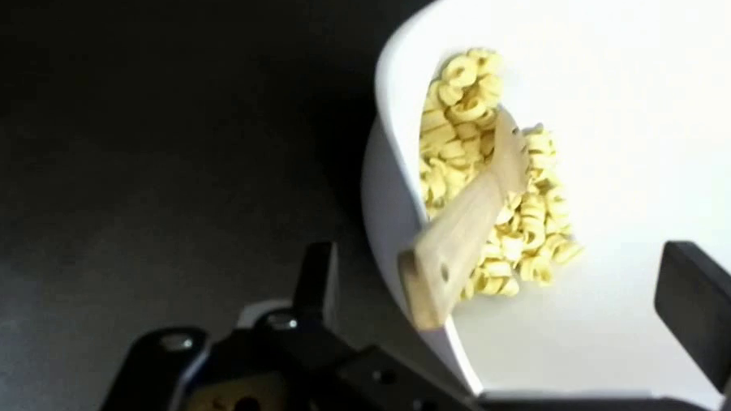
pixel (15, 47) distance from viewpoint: 29.4 cm
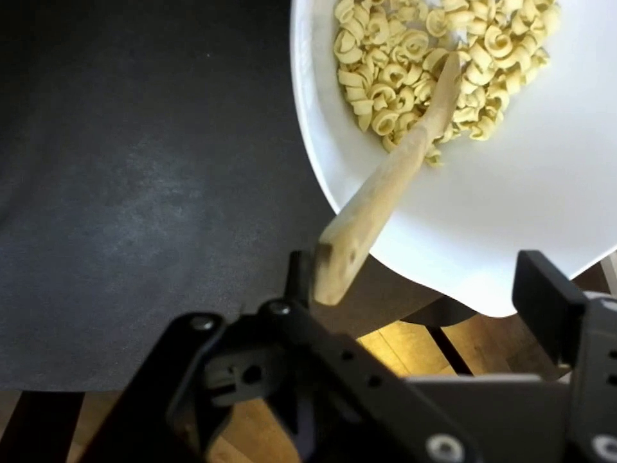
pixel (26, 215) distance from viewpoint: 38.7 cm
